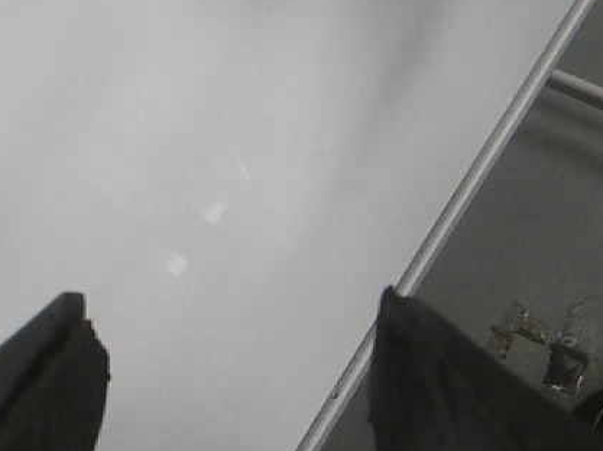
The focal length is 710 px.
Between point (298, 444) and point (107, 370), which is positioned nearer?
point (107, 370)

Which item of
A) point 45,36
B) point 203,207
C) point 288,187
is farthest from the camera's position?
point 288,187

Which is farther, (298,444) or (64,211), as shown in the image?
(298,444)

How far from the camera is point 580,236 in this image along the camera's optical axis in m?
1.162

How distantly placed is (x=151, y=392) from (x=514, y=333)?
2.843 ft

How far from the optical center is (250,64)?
1.145ft

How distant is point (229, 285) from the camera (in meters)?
0.371

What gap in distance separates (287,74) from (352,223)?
0.102 m

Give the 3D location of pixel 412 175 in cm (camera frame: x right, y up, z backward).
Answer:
(6.9, 3.1, -44.5)

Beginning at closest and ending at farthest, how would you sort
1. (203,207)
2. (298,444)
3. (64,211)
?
1. (64,211)
2. (203,207)
3. (298,444)

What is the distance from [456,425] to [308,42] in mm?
304

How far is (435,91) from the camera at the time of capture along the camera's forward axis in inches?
17.36

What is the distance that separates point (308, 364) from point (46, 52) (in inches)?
9.15

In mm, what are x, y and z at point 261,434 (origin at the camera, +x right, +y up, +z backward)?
(-23, -117, -408)

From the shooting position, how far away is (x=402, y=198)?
444 millimetres

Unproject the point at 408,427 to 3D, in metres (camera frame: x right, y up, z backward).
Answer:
(0.015, -0.029, -0.106)

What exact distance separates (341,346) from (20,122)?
237 mm

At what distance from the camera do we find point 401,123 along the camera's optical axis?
42.8cm

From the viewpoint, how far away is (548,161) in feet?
3.952

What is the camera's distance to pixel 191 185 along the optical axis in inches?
13.52

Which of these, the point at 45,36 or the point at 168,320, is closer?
the point at 45,36

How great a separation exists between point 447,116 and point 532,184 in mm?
794

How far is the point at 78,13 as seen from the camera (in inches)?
11.37
